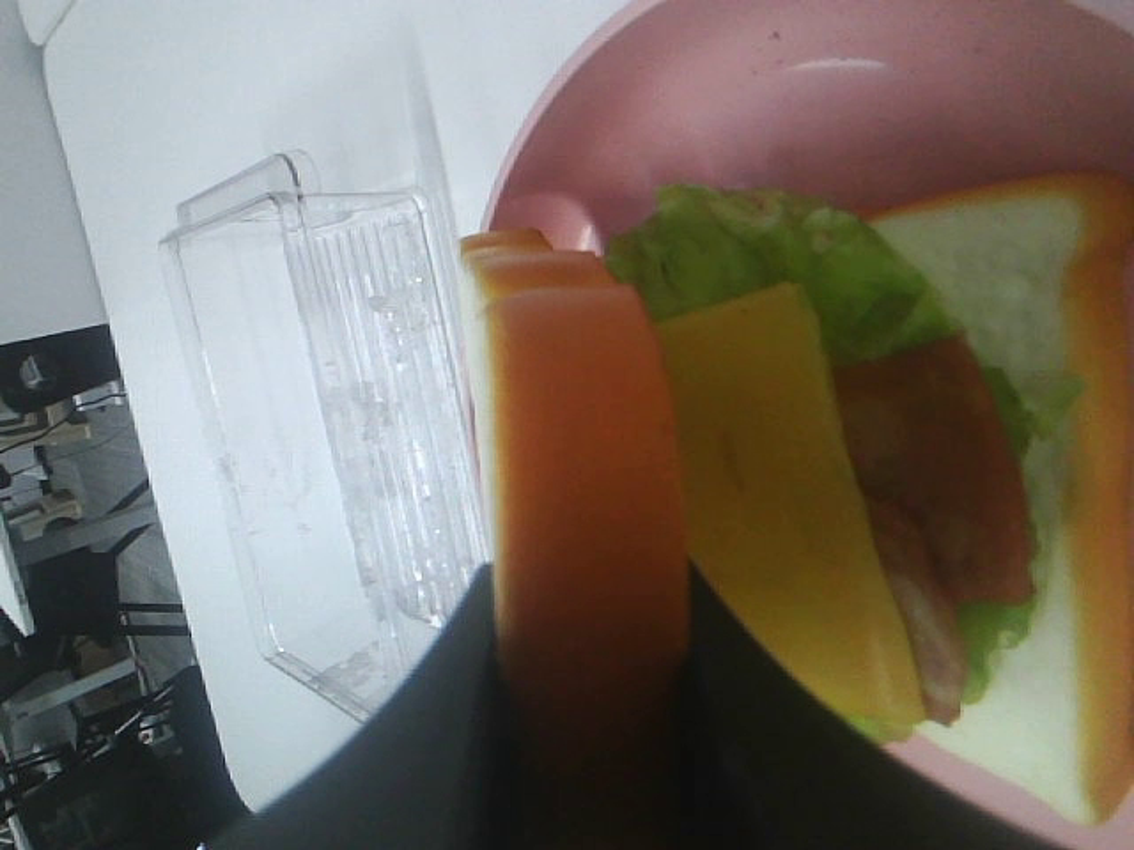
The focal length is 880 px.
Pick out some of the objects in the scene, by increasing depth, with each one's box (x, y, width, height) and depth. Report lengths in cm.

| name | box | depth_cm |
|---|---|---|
| yellow cheese slice | [659, 285, 264, 439] | 16.4 |
| pink plate | [487, 0, 647, 850] | 16.5 |
| clear plastic container | [163, 152, 324, 567] | 38.3 |

